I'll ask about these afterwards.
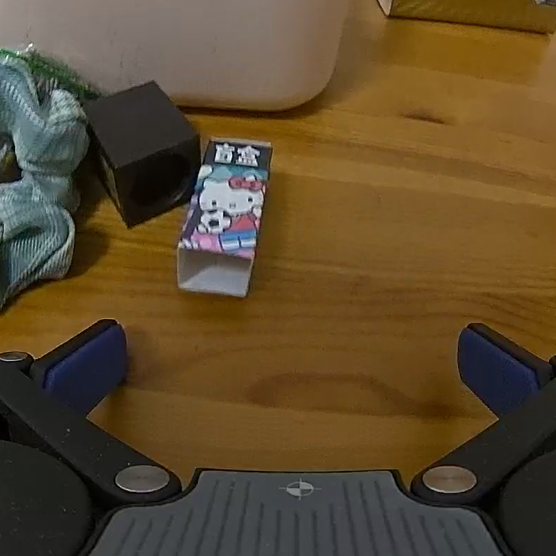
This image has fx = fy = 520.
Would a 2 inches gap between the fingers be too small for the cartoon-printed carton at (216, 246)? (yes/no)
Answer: no
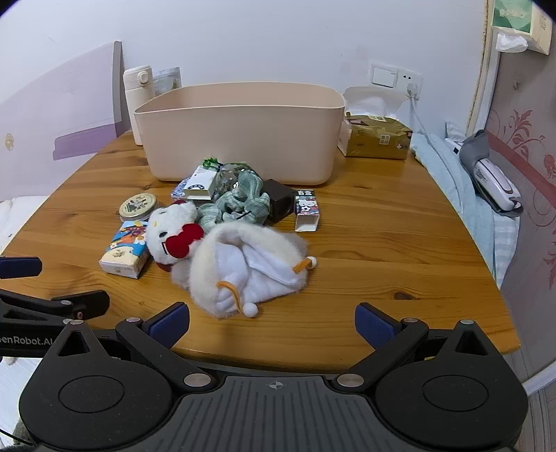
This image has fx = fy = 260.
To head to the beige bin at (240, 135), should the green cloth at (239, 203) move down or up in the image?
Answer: up
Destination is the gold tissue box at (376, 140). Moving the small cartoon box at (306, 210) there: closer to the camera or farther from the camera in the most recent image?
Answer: farther
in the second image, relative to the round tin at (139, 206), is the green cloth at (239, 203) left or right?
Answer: right
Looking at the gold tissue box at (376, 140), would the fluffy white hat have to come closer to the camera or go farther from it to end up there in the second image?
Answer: farther
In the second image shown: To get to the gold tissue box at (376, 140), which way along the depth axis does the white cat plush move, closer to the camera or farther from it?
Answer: farther
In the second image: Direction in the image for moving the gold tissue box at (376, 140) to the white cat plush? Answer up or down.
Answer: down
